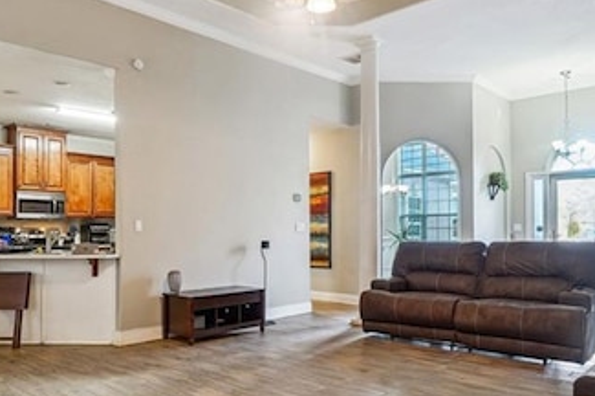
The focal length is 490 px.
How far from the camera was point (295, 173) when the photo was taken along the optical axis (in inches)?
267

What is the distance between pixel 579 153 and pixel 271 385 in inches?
289

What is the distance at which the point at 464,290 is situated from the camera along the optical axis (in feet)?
16.3

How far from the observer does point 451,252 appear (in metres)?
5.27

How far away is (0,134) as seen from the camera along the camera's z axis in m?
7.55

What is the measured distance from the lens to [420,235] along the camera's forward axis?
8.59 metres

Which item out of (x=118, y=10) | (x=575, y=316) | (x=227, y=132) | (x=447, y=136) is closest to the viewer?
(x=575, y=316)

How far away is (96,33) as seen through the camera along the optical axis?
476 centimetres

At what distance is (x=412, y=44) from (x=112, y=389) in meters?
5.31

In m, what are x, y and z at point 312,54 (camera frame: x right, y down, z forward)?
(0.17, -1.90, 6.81)

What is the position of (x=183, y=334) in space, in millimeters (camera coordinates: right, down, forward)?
(-1157, 1392, 4789)

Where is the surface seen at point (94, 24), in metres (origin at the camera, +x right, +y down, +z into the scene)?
(-1.96, -1.64, 4.76)

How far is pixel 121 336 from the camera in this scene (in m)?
4.71

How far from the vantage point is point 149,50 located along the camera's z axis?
205 inches

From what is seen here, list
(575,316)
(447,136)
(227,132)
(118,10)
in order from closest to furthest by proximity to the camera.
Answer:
(575,316)
(118,10)
(227,132)
(447,136)

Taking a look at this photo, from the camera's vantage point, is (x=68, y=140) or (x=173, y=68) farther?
(x=68, y=140)

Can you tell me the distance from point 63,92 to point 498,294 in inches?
213

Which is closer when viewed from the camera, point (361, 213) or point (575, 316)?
point (575, 316)

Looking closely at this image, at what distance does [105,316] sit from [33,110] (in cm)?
362

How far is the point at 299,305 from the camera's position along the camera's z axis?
6.67m

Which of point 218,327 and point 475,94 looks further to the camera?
point 475,94

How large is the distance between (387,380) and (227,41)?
4.28 meters

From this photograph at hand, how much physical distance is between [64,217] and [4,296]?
3875 mm
